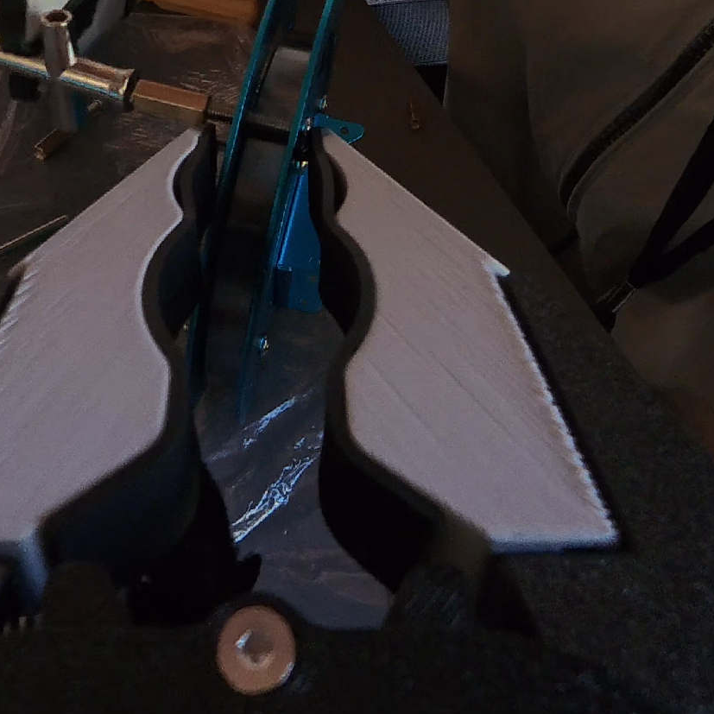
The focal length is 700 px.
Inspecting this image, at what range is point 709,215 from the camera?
0.265m

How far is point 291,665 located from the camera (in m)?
0.058

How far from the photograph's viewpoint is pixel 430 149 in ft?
1.003

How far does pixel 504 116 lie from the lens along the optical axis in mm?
347

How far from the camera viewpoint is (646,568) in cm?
7.1

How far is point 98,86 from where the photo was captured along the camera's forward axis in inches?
4.83

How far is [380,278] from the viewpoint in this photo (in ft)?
0.312
